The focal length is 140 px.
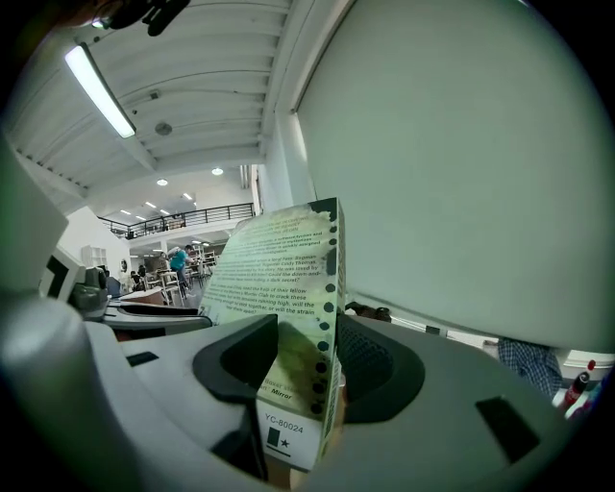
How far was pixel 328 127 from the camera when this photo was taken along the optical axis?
0.93 metres

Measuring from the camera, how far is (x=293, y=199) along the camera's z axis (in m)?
1.27

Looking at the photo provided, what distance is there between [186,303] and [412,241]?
3.79 meters

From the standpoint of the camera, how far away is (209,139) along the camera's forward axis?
1.71 meters

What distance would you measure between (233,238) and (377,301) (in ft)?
2.94

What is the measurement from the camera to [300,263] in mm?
122

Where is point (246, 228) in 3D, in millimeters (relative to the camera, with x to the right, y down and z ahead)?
(-71, -19, 165)

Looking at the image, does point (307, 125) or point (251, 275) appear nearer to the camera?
point (251, 275)

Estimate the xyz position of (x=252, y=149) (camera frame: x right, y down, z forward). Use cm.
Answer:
(-93.9, -163.8, 217.8)

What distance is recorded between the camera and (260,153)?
86.61 inches

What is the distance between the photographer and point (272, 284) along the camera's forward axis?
12.2 centimetres

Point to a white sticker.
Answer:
(283,427)

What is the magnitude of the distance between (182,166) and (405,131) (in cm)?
288.0

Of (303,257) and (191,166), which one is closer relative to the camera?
(303,257)

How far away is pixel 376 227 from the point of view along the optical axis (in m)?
0.76

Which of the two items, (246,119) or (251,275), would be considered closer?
(251,275)

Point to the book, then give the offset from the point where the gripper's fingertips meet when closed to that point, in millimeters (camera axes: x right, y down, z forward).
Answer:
(278,269), offset (-18, -31, 20)

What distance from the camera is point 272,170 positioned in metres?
1.89

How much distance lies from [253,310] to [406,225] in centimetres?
69.3
